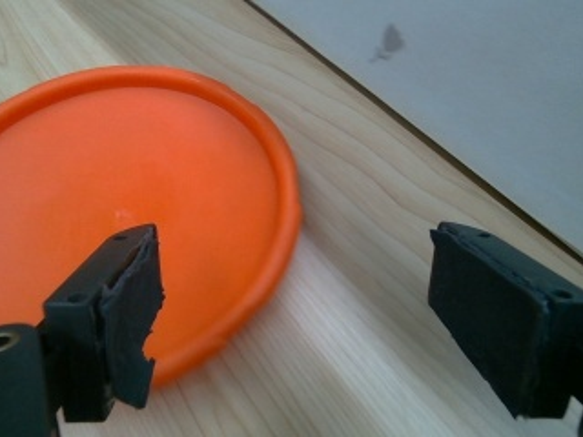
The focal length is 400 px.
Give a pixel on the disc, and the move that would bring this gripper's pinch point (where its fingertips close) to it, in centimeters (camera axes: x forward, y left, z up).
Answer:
(102, 210), offset (5.1, 8.1, 1.0)

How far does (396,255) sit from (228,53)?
147mm

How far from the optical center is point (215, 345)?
137mm

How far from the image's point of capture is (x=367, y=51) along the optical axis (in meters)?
0.19

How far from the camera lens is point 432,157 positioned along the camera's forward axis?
19.3 centimetres

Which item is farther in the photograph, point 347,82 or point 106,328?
point 347,82

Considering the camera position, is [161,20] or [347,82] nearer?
[347,82]

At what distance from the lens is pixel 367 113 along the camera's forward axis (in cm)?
20.5

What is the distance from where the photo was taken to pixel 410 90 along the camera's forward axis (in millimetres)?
184

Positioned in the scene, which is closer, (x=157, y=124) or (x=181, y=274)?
(x=181, y=274)

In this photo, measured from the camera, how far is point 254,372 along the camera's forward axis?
14.1cm

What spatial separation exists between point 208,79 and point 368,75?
7.9 cm

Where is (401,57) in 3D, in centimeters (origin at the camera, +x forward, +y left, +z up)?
(17.8, -4.8, 7.1)

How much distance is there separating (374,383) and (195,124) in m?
0.14

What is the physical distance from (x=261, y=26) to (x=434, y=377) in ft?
0.68

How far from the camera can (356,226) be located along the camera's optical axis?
6.81 inches

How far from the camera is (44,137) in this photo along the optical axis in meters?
0.18

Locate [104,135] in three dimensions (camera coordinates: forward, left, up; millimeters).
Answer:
(181, 89, 39)
